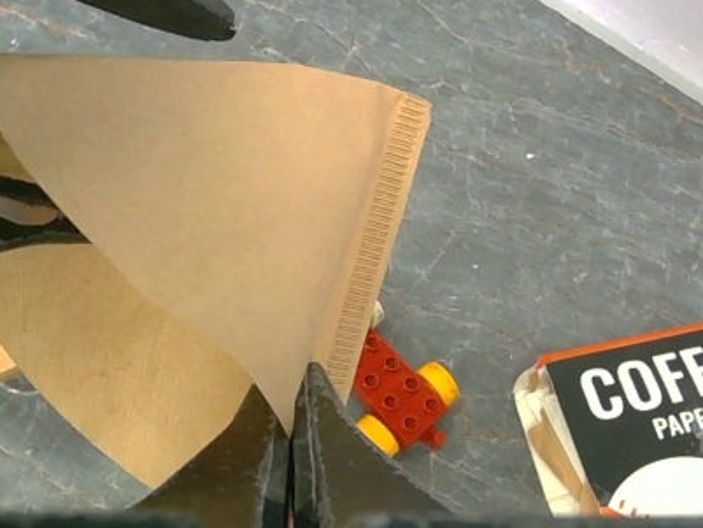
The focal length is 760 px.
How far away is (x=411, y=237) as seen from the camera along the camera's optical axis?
499 mm

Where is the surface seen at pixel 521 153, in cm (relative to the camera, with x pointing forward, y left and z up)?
(53.5, -11.6, 7.6)

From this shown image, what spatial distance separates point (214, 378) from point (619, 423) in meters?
0.290

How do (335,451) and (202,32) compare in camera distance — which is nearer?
(335,451)

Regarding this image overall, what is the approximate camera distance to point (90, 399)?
0.166 m

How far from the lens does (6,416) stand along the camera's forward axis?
1.397 ft

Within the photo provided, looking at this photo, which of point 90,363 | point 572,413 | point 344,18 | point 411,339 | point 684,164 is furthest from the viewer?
point 344,18

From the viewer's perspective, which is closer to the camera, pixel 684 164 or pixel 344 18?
pixel 684 164

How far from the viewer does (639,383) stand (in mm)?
405

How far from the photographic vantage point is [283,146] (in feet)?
0.424

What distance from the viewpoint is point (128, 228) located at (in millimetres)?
112

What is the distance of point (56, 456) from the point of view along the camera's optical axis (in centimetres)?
41.8

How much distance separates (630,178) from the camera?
20.98 inches

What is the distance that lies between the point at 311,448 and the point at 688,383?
14.25 inches

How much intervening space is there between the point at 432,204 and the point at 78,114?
0.412 metres

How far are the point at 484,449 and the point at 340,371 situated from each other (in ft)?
1.054

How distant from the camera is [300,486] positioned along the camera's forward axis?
0.088 m

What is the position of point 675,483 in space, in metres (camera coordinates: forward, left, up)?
(0.384, -0.161, -0.110)

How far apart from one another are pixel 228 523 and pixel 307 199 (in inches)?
2.72

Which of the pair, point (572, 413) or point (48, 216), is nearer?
point (48, 216)

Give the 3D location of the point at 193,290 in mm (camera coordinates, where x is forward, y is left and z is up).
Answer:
(115, 24, -4)

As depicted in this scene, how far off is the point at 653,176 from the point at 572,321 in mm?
130

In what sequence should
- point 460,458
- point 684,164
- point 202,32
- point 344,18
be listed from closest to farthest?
1. point 202,32
2. point 460,458
3. point 684,164
4. point 344,18
